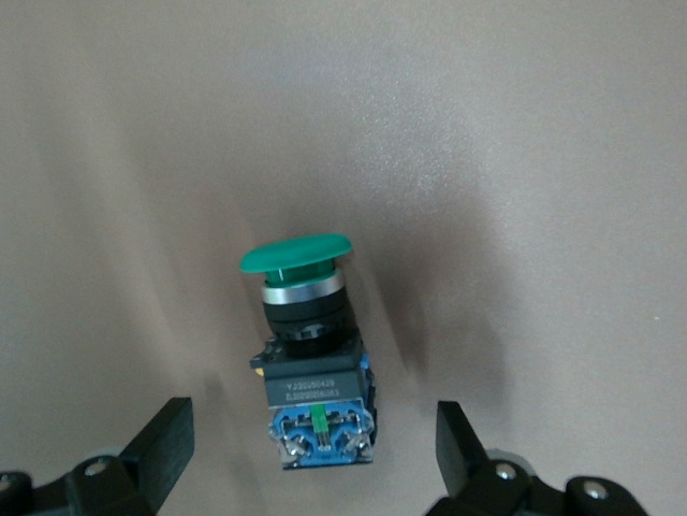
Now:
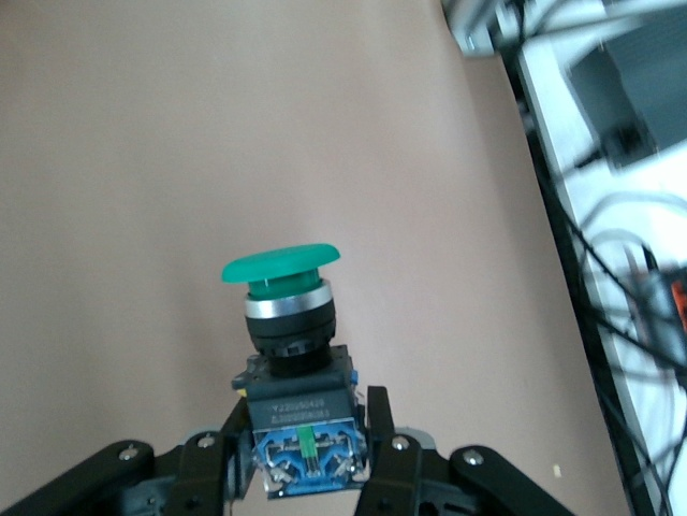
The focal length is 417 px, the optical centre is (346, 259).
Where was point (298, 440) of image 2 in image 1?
moved
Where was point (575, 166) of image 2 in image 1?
out of view
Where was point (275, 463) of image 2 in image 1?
moved
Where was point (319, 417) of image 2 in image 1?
moved
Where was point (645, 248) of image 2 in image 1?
out of view
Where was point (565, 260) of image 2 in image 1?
out of view
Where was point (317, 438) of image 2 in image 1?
moved
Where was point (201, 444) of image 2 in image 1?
on the gripper
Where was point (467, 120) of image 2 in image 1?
out of view
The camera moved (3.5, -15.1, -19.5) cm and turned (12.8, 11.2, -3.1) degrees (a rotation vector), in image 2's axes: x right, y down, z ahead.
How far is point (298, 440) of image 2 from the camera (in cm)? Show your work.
Match in image 1: it moved, so can't triangulate
Depth by eye ≈ 13.0 cm
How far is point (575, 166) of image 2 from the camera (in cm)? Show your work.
Match in image 1: out of view, so can't triangulate
Depth by eye ≈ 38.8 cm
